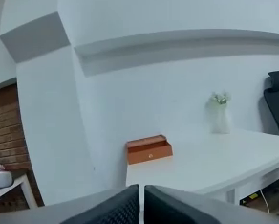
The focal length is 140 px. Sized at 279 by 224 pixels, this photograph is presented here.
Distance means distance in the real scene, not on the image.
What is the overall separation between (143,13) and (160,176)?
103.0 cm

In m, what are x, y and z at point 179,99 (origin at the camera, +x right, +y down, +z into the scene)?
(0.313, -0.102, 1.113)

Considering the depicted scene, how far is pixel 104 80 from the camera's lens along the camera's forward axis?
105.7cm

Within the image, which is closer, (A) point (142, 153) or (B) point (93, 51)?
(A) point (142, 153)

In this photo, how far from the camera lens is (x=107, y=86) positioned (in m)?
1.06

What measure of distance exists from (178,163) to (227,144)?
367mm

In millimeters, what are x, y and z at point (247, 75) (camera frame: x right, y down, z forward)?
(1056, -361, 1192)

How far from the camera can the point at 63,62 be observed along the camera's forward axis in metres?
0.82

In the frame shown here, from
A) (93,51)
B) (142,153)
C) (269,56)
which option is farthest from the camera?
(269,56)

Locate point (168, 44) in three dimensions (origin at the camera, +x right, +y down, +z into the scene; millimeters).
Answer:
(239, -554, 1111)

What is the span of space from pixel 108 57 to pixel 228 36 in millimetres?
1127

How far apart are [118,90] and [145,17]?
562mm

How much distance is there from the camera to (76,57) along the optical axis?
88.7 centimetres

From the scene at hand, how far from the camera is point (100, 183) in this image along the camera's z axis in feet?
2.97

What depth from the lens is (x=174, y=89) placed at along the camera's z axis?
1111 millimetres

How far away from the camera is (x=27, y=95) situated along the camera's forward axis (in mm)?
811

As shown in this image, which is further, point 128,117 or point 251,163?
point 128,117

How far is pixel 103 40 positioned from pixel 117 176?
99.5 cm

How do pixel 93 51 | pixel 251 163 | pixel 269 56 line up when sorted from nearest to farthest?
pixel 251 163
pixel 93 51
pixel 269 56

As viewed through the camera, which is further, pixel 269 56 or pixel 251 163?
pixel 269 56

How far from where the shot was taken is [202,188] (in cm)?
45.1

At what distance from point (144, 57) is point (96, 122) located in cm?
62.5

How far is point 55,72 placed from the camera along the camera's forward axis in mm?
820
